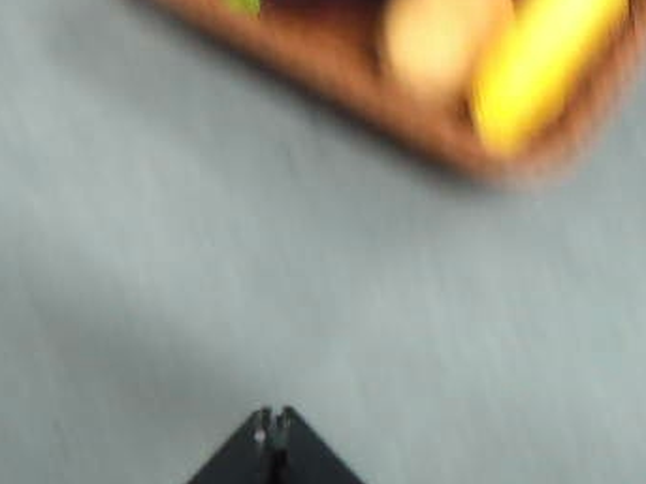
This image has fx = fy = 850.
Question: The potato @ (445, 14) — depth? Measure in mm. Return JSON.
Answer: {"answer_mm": 457}

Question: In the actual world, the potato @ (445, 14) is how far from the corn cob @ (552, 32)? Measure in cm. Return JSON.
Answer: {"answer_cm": 5.5}

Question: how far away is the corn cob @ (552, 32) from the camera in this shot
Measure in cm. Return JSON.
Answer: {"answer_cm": 45.0}

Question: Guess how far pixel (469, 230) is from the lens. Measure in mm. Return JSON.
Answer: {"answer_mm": 460}

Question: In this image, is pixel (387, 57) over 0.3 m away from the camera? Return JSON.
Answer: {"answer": true}

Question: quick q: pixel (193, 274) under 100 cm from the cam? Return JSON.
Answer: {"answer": true}

